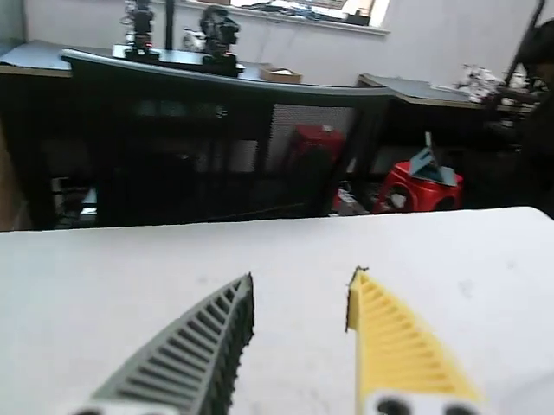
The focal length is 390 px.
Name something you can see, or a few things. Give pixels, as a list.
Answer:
- red container (425, 187)
- black mesh chair (217, 163)

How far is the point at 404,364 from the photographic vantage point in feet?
0.304

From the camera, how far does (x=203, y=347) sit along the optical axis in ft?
0.311

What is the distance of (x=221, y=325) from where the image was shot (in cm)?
10.3

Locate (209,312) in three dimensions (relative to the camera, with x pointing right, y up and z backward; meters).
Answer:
(-0.019, -0.029, -0.109)

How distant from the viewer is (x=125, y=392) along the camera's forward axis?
0.083m

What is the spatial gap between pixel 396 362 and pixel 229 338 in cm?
4.2

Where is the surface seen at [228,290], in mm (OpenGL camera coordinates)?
(-15, -25, -120)

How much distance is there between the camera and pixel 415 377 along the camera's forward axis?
8.8 centimetres

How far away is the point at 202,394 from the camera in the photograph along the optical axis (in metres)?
0.084

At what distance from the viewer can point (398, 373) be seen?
9.0 centimetres

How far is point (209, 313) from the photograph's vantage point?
108 mm
